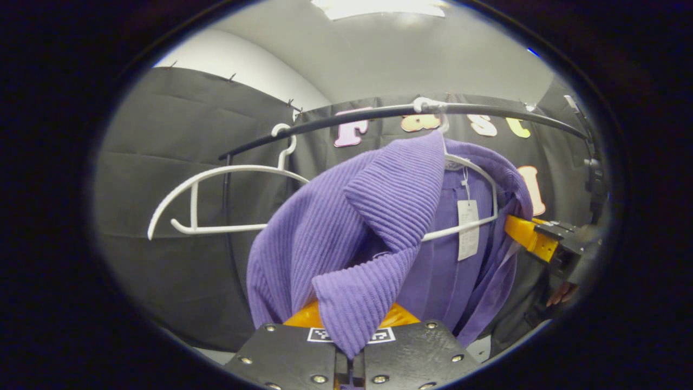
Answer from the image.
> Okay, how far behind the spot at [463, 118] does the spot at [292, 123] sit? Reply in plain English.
Approximately 50.2 centimeters.
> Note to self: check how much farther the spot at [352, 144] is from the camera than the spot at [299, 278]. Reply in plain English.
93.6 centimeters farther.
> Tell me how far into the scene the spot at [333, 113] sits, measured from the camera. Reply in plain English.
Its depth is about 116.6 centimeters.
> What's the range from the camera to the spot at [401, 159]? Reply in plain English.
Estimated at 12.8 centimeters.
